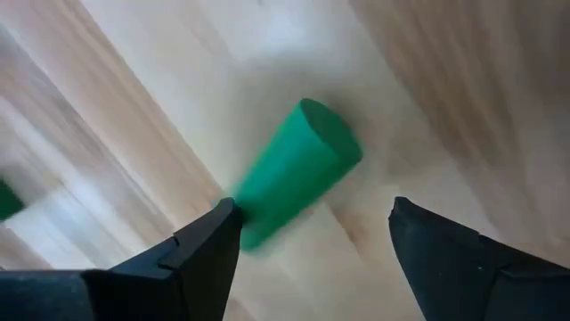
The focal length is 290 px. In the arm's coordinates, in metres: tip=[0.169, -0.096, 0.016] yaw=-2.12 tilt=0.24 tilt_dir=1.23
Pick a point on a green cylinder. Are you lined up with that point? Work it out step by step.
Green cylinder: at (298, 169)
Spot straight below the gripper: (321, 188)
Gap right in the image: about -0.004 m
Gap up in the image: about 0.023 m
Image right, in the arm's axes = (cos(yaw), sin(yaw)) = (cos(-2.12), sin(-2.12)) = (-0.522, -0.853)
Image up, in the arm's axes = (-sin(yaw), cos(yaw)) = (0.853, -0.522)
Move = gap right * image right + gap up * image up = -0.004 * (-0.522, -0.853) + 0.023 * (0.853, -0.522) = (0.022, -0.009) m
Target = tip + move = (0.169, -0.096) + (0.022, -0.009) = (0.191, -0.105) m
Length of the move = sqrt(0.022^2 + (-0.009)^2) = 0.024 m
Lined up (within 0.02 m)? 0.024 >= 0.02, so no
